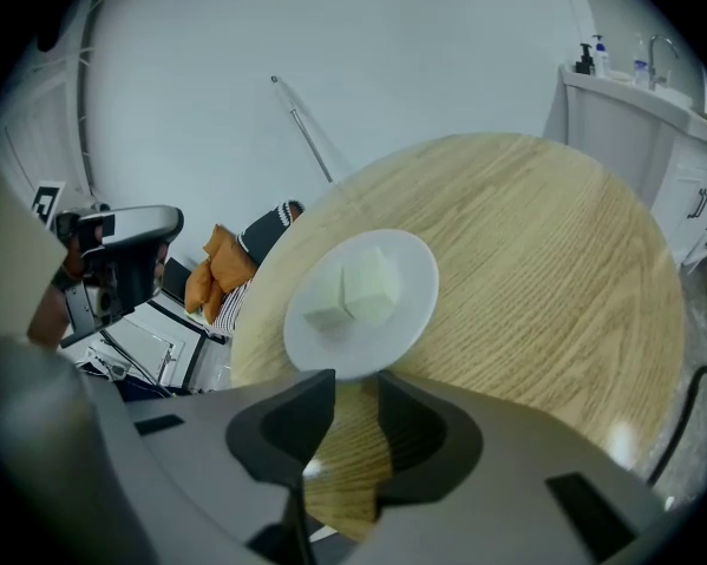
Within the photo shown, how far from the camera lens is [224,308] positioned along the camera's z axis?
1289 millimetres

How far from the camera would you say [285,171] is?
78.8cm

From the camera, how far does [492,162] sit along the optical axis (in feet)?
0.551

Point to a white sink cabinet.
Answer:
(646, 93)

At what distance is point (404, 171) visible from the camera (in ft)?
0.901

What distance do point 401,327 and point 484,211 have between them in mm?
130

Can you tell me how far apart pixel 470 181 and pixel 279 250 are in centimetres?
34.8

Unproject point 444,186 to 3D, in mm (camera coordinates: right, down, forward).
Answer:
(109, -117, 187)

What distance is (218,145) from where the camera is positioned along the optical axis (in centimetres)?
67.7

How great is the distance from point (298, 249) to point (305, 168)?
0.685m

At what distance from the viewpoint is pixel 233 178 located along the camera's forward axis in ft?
2.777

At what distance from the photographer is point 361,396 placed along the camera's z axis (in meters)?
0.104

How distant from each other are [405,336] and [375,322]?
0.078 ft

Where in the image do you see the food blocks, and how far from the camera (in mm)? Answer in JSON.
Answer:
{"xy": [366, 284], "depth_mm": 121}

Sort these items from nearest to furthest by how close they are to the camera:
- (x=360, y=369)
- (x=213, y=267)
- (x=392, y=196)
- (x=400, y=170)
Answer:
(x=360, y=369), (x=392, y=196), (x=400, y=170), (x=213, y=267)

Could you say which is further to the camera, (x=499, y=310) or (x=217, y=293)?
(x=217, y=293)

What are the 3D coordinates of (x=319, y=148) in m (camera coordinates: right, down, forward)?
(-0.153, -0.581, 0.664)

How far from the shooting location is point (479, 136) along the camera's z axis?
0.229 m

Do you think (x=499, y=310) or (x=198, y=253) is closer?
(x=499, y=310)
